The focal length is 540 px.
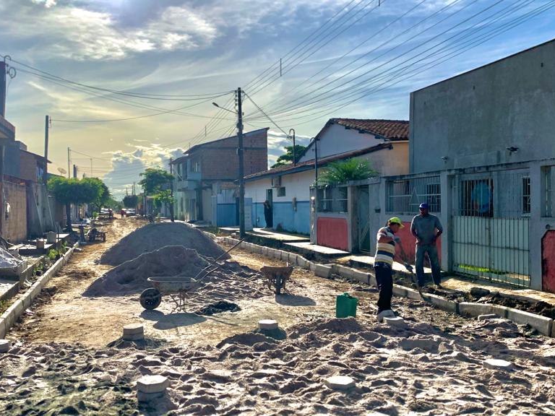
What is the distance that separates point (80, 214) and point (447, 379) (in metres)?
61.3

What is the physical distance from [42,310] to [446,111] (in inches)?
534

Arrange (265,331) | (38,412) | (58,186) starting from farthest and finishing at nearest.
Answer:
(58,186)
(265,331)
(38,412)

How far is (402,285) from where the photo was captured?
11.6 metres

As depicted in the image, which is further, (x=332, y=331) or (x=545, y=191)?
(x=545, y=191)

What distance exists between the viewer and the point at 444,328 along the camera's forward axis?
7.92 meters

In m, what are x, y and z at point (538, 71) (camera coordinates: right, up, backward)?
(6.75, 3.52, -14.06)

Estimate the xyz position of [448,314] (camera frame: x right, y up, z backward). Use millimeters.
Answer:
(2927, -1828, -9286)

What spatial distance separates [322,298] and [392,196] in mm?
5313

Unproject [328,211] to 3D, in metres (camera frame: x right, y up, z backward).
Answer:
(1.87, -0.12, -19.86)

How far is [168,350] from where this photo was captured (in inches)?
262

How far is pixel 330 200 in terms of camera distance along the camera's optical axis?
19622mm

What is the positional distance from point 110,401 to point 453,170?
369 inches

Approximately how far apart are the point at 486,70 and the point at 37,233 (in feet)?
68.8

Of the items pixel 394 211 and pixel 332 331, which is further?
pixel 394 211

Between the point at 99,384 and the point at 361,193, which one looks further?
the point at 361,193

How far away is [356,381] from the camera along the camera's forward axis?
18.1 ft

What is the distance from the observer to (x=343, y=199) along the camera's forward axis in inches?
724

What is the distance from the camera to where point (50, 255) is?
55.9ft

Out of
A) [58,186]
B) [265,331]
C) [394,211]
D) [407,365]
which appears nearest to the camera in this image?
[407,365]

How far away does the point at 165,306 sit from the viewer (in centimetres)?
999

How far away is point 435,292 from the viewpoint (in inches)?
415

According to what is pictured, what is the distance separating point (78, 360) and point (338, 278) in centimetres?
858
